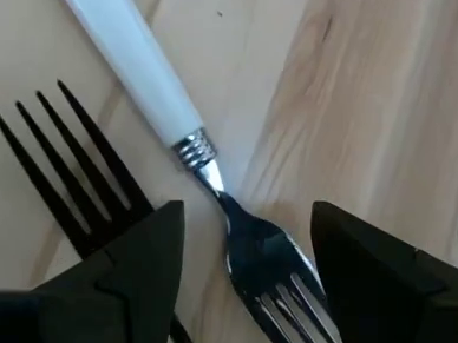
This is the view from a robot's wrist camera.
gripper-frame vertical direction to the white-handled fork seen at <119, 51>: up
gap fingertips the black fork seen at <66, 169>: 5.2 centimetres
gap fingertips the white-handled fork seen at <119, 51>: 5.9 centimetres
